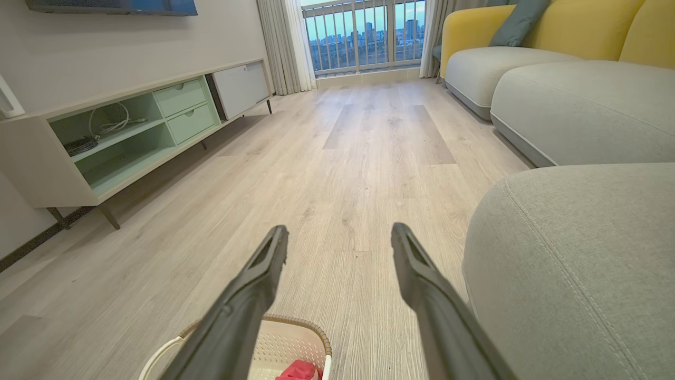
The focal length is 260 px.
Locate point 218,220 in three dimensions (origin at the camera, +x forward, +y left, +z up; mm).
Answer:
(1138, 516, -134)

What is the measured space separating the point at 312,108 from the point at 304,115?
255mm

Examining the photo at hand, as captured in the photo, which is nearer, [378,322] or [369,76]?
[378,322]

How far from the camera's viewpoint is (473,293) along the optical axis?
50.1cm

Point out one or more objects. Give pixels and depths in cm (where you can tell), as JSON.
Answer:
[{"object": "window", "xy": [364, 37]}, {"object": "low cabinet", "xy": [121, 138], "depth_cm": 120.7}]

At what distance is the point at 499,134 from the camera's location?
1545 millimetres

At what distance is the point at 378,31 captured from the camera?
3.61m

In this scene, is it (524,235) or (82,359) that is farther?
(82,359)

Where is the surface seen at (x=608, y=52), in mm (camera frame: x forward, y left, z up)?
(1390, -1520, 772)

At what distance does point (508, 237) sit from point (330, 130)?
1778mm

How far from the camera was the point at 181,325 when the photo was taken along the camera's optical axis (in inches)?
27.46

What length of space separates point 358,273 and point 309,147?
3.849 feet

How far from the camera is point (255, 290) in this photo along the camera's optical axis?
3.47 inches

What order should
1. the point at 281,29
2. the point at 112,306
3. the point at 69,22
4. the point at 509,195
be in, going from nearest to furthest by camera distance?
the point at 509,195 → the point at 112,306 → the point at 69,22 → the point at 281,29

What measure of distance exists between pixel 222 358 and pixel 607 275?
1.173ft

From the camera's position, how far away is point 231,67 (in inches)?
81.13

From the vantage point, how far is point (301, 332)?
0.49 metres

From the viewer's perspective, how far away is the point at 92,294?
2.800 ft
